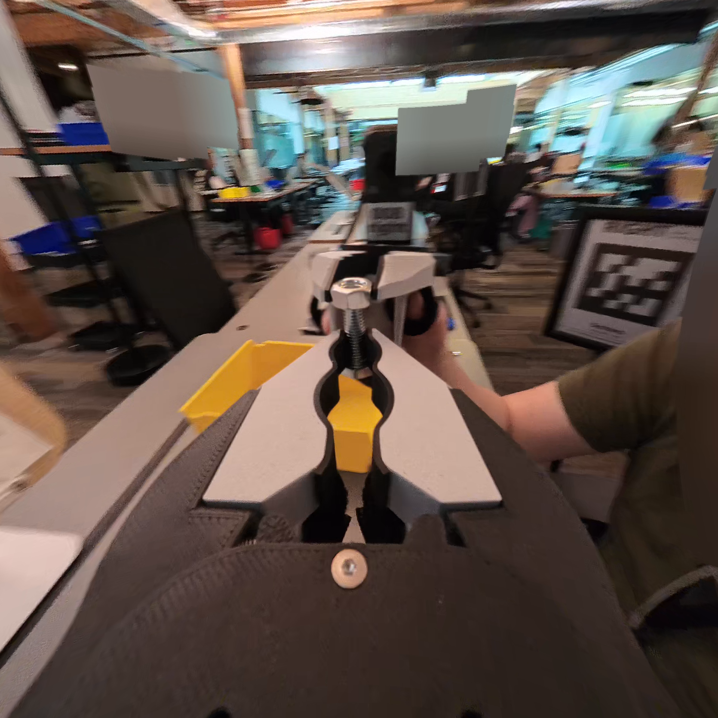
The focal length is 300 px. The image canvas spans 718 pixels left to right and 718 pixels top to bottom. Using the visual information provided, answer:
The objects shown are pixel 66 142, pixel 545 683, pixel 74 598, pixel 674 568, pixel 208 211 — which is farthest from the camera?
pixel 208 211

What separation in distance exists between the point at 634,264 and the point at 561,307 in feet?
0.512

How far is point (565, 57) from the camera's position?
4783 mm

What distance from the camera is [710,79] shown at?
4.420m

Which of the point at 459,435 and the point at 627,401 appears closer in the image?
the point at 459,435

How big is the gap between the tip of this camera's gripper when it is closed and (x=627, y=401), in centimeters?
35.2

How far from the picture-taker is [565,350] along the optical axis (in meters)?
2.019

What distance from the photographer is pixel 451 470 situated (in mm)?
70

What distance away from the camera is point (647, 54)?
15.365 feet

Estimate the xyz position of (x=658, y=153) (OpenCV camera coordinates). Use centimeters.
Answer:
(430.7, -295.8, 432.9)

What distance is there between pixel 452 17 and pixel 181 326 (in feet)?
19.281

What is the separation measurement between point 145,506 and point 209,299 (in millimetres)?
1216

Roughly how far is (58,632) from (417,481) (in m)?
0.476

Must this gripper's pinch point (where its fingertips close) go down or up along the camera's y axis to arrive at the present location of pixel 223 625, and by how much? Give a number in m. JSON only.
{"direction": "down", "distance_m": 0.053}

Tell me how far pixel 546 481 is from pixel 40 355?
122.83 inches

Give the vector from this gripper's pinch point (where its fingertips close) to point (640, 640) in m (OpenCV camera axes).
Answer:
(0.292, 0.306, 0.159)

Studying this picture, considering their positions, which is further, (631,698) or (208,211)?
(208,211)

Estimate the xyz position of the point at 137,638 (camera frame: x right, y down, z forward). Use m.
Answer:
(-0.032, 0.040, 0.043)

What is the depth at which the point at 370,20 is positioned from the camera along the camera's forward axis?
166.41 inches

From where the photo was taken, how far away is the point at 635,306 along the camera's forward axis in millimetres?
624

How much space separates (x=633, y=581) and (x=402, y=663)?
18.45 inches

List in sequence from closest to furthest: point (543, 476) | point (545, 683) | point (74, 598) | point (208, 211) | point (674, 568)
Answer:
point (545, 683)
point (543, 476)
point (674, 568)
point (74, 598)
point (208, 211)

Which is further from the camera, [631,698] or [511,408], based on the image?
[511,408]

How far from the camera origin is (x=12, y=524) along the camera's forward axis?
1.338ft

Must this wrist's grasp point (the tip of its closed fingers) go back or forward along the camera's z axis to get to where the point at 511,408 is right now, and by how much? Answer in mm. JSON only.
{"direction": "forward", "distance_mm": 275}

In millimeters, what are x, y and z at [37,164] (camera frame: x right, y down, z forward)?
(-1426, -863, 1335)

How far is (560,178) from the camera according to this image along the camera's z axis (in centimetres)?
431.0
